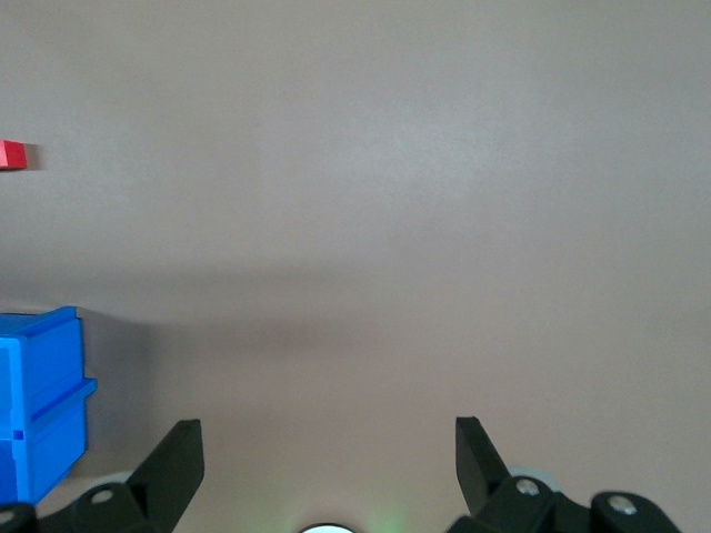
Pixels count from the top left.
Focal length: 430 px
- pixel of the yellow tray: no yellow tray visible
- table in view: yep
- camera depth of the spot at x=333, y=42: 597 millimetres
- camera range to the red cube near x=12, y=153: 602 millimetres
